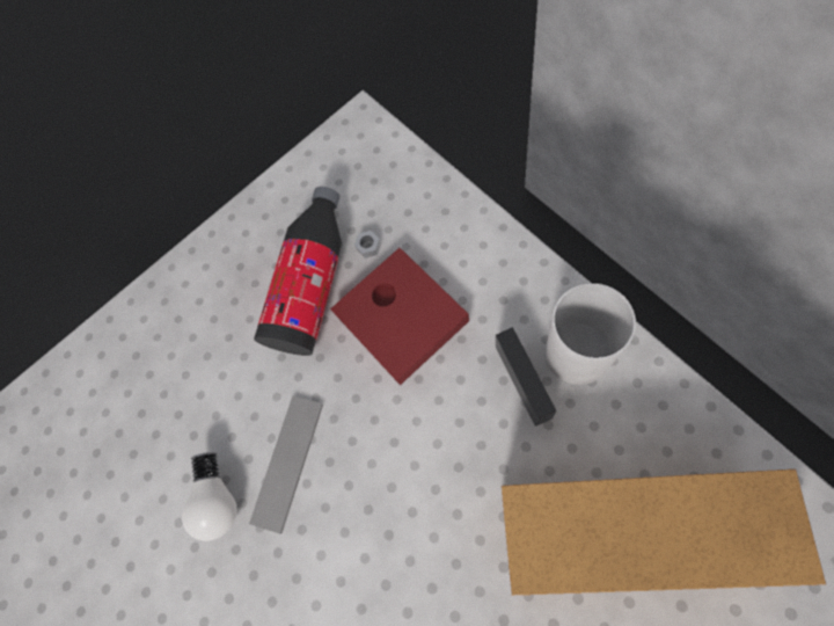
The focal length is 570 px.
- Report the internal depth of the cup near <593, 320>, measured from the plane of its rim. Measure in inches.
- 4 inches.
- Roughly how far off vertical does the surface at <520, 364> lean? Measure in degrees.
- 90 degrees.
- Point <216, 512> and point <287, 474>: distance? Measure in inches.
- 3 inches.
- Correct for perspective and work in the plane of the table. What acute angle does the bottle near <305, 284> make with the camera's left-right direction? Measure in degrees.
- 78 degrees.
